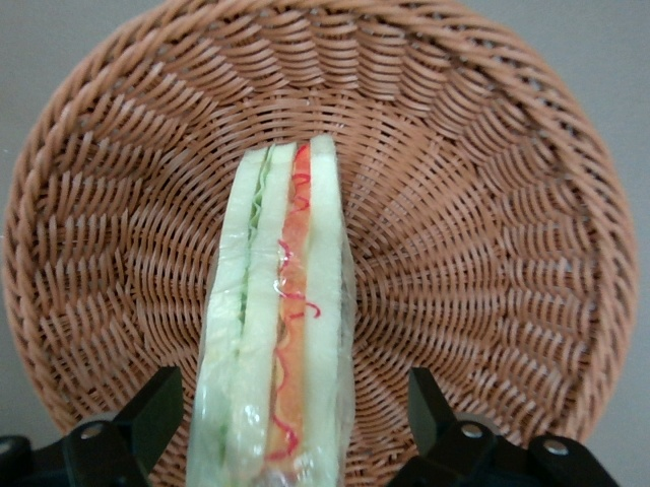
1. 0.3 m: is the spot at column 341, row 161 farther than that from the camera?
No
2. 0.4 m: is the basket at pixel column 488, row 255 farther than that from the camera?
No
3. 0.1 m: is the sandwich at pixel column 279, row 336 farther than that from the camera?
Yes
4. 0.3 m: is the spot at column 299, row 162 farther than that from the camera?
No
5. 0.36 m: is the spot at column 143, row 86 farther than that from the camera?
No
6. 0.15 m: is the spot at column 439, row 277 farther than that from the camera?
Yes
